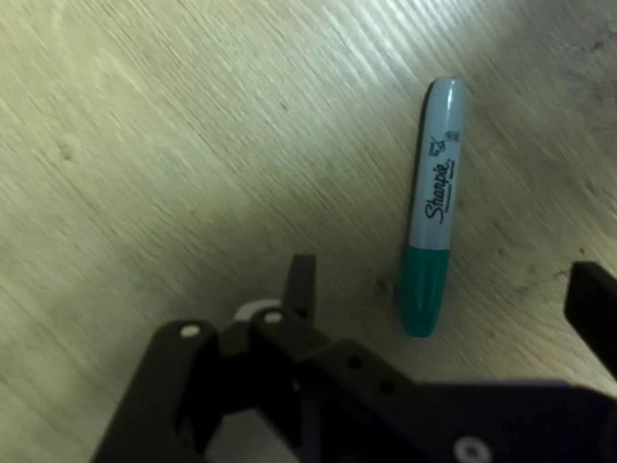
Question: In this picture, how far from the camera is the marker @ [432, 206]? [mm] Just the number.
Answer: 233

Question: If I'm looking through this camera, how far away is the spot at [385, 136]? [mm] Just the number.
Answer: 241

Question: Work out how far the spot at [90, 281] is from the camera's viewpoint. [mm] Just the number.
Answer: 264

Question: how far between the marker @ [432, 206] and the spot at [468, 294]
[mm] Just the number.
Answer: 59

